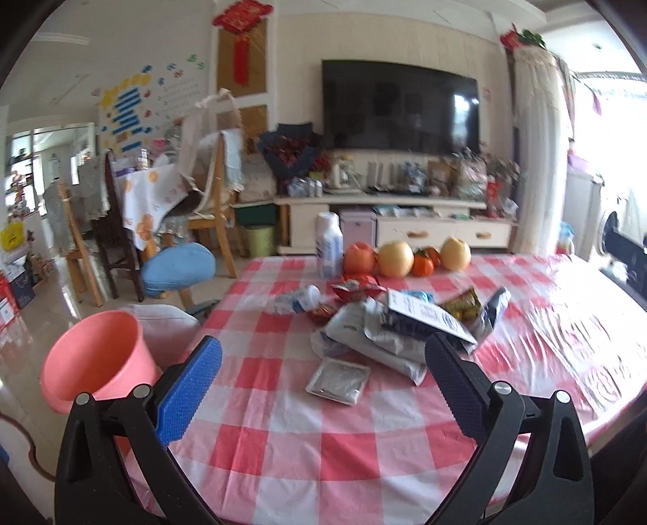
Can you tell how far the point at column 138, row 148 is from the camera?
approx. 159.9 centimeters

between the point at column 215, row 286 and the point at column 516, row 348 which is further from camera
the point at column 215, row 286

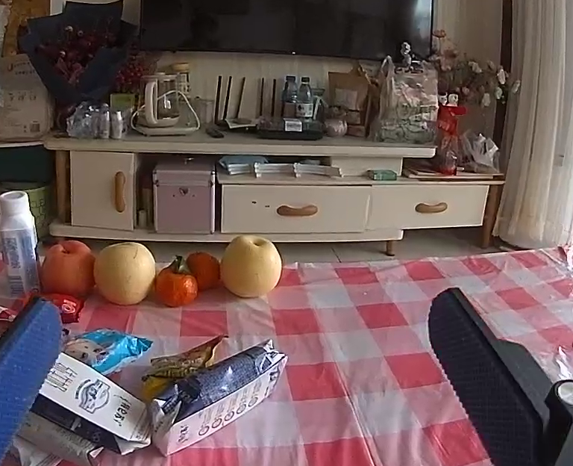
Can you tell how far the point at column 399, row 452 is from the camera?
approx. 35.8 centimeters

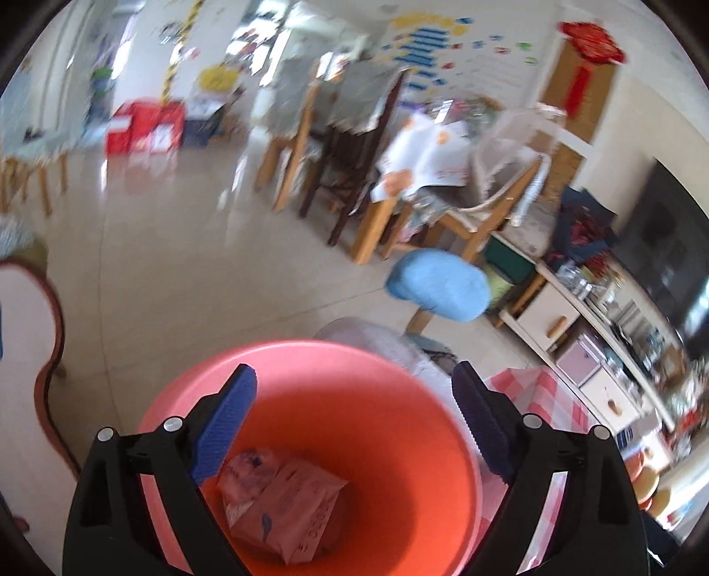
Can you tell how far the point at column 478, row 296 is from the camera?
approx. 58.3 centimeters

